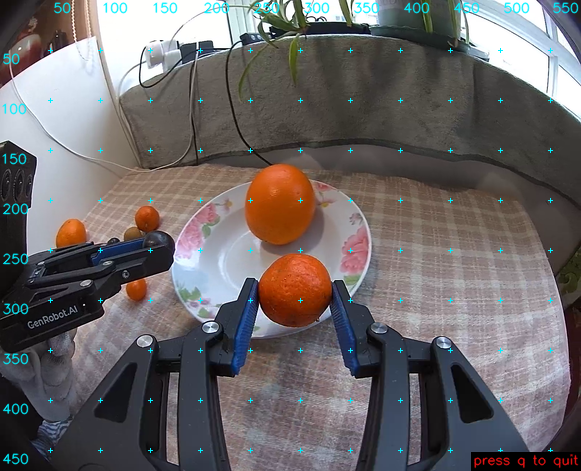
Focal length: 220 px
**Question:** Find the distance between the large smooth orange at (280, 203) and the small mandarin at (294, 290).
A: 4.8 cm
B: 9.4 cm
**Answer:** B: 9.4 cm

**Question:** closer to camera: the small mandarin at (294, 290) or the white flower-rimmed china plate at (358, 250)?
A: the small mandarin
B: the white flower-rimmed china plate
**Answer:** A: the small mandarin

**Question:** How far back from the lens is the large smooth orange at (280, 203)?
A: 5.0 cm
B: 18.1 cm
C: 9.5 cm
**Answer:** B: 18.1 cm

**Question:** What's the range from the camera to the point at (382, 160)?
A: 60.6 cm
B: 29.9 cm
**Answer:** B: 29.9 cm

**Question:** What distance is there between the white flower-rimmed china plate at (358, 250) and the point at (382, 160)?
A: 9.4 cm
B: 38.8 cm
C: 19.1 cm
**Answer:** C: 19.1 cm

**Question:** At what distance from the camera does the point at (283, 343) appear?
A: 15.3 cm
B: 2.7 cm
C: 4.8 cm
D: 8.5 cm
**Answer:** A: 15.3 cm

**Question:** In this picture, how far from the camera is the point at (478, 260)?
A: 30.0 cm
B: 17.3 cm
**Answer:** B: 17.3 cm

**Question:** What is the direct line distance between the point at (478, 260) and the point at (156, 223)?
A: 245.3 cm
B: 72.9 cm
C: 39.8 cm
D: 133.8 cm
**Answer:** C: 39.8 cm

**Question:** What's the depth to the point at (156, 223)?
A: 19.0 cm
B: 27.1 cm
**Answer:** B: 27.1 cm

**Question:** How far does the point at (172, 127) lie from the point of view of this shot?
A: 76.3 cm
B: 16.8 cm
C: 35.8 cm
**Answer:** C: 35.8 cm

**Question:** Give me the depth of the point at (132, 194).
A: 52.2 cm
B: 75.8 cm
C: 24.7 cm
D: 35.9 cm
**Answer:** D: 35.9 cm

